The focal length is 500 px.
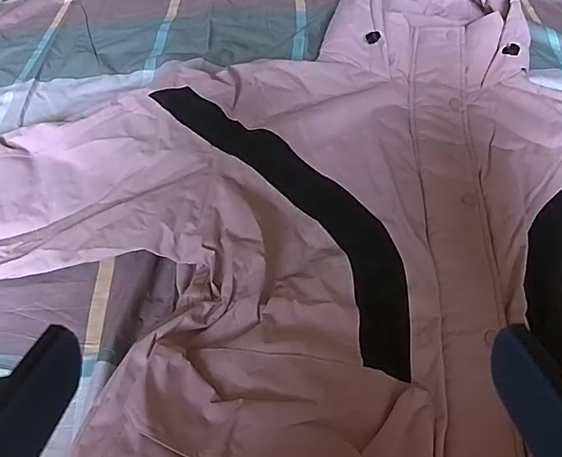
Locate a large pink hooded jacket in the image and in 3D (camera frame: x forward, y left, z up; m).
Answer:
(283, 237), at (0.427, -0.002, -0.007)

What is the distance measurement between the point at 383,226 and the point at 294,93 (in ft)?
0.609

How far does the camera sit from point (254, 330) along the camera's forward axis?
349mm

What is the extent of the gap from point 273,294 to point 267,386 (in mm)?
79

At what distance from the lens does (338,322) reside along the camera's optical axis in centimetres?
36.5

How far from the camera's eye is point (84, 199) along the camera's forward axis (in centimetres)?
45.5

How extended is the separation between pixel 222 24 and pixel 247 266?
1.419 ft

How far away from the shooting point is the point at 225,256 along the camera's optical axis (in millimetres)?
391

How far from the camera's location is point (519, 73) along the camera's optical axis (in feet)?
1.782

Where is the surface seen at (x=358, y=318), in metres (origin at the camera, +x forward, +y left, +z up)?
(0.369, -0.058, -0.068)

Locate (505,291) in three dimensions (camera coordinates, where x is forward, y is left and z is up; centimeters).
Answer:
(38.9, -18.6, -5.5)

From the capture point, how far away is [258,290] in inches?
14.46

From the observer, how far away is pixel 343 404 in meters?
0.312

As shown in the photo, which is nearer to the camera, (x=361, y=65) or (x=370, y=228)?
(x=370, y=228)

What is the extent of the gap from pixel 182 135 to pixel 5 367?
0.885ft

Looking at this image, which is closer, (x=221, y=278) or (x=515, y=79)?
(x=221, y=278)

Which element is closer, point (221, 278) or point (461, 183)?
point (221, 278)

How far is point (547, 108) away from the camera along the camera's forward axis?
1.672ft
